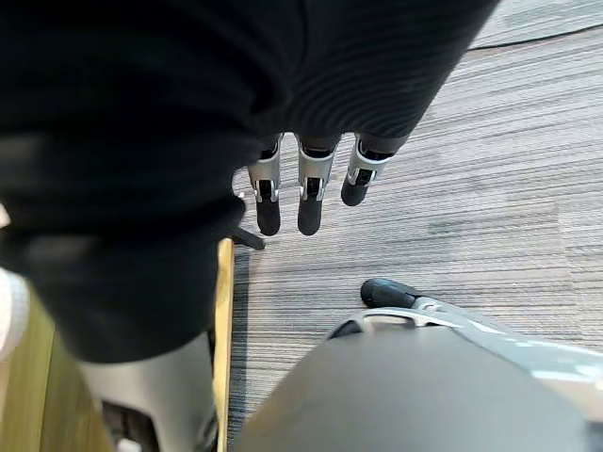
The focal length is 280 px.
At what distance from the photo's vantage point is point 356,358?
11.7 cm

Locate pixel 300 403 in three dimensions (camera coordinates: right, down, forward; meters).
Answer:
(0.002, 0.057, 0.096)

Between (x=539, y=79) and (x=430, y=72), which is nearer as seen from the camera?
(x=430, y=72)

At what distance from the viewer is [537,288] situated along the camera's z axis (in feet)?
1.453

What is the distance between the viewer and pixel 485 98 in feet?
1.749

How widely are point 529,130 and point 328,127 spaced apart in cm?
59.9

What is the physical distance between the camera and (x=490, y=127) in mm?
519

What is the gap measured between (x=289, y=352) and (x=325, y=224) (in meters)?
0.277

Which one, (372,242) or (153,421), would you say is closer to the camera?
(153,421)

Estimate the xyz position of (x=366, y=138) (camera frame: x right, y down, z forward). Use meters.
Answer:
(0.028, -0.037, 0.108)

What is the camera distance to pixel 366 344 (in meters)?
0.131

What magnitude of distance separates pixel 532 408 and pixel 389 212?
1.581 ft

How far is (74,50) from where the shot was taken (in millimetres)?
32

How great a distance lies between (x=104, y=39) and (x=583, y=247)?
61.4 centimetres

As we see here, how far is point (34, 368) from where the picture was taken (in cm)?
27.5

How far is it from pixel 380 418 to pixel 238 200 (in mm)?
79

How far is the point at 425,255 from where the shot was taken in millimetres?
518

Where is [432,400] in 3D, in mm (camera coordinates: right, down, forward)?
(47, 55, 95)

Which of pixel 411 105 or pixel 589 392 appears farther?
pixel 589 392

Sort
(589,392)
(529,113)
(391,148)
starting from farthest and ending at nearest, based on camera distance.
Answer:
(529,113) → (589,392) → (391,148)

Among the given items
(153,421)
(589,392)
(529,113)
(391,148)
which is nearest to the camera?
(153,421)

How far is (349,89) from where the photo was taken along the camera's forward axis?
0.211ft
